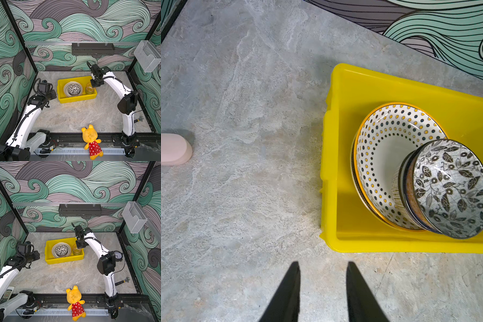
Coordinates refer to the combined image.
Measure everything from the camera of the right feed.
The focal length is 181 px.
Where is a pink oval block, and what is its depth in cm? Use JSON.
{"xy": [163, 149], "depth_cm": 25.2}
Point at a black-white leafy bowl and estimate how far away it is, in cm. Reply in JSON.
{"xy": [450, 189], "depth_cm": 27.0}
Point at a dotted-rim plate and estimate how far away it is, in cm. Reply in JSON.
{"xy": [380, 156], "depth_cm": 31.8}
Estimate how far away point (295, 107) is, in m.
0.343
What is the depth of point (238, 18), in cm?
36.1
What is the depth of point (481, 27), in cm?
41.8
